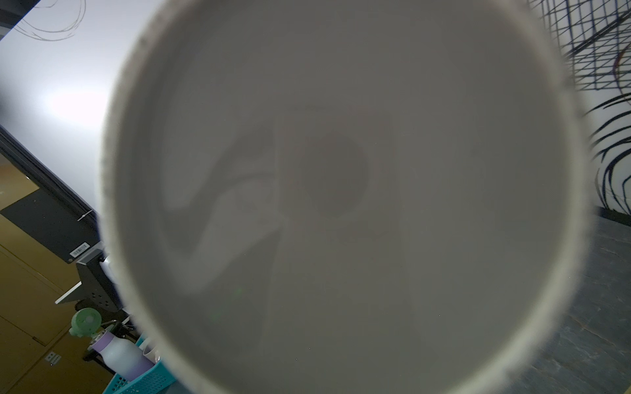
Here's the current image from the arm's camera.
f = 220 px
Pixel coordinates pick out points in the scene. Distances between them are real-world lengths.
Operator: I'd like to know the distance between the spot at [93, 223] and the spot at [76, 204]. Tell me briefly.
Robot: Looks like 6.7 centimeters.
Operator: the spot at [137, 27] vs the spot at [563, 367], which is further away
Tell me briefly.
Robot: It's the spot at [137, 27].
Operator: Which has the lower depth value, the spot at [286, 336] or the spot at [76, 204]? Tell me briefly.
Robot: That's the spot at [286, 336].
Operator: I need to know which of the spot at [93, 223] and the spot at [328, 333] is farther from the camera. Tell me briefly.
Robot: The more distant is the spot at [93, 223].
